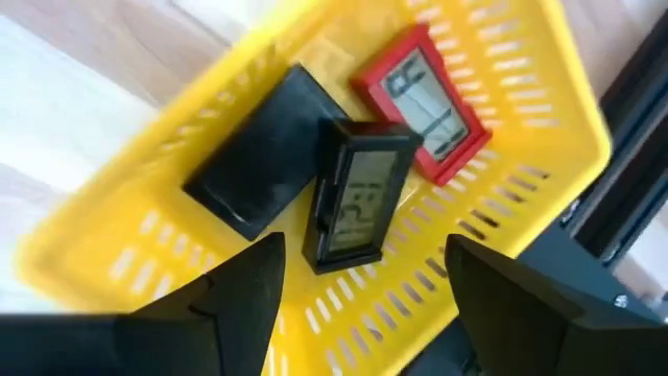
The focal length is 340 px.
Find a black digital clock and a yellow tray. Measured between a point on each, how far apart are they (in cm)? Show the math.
Black digital clock: at (355, 193), depth ≈ 13.0 cm
Yellow tray: at (501, 218), depth ≈ 14.1 cm
Difference in the image plane ≈ 6.2 cm
Depth difference = 14.1 - 13.0 = 1.1 cm
Distance = sqrt(difference in the image plane^2 + depth difference^2) = sqrt(6.2^2 + 1.1^2) = 6.3 cm
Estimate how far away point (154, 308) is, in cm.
6.1
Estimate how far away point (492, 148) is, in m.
0.16
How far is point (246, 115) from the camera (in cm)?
13.0
